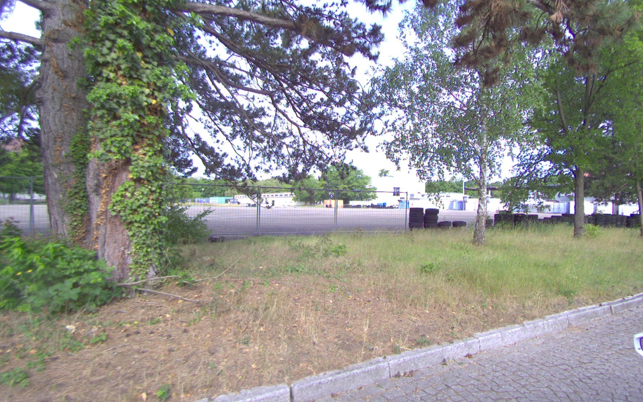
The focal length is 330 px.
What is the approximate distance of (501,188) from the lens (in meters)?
16.3

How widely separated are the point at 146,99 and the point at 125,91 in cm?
39

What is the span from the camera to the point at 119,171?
12.5 ft

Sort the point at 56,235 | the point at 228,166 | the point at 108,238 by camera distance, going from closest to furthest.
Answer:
the point at 108,238, the point at 56,235, the point at 228,166

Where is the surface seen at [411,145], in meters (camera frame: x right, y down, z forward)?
(3.16, -1.87, 11.74)

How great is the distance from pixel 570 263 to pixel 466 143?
636cm

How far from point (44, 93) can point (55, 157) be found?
1.11 metres

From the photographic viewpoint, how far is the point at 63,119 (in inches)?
218

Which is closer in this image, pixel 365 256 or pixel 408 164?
pixel 365 256

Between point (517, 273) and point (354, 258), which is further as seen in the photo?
point (354, 258)

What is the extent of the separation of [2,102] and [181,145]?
4.55 metres

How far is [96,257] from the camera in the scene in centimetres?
380

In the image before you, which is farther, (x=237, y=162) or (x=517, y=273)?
(x=237, y=162)

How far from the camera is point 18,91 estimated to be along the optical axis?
28.3 ft

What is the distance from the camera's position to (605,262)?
7.57m

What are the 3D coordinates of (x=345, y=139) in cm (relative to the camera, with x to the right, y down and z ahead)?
(78, -188, 1067)

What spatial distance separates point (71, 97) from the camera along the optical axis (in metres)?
5.76

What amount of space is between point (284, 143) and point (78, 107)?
541 cm

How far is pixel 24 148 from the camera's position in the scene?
33.3 feet

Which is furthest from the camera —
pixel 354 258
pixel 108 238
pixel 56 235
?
pixel 354 258

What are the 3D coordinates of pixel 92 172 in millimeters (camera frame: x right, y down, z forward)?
(-2608, -308, 3846)

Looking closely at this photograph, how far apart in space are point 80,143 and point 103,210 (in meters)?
2.60

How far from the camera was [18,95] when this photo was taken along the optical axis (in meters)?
8.73
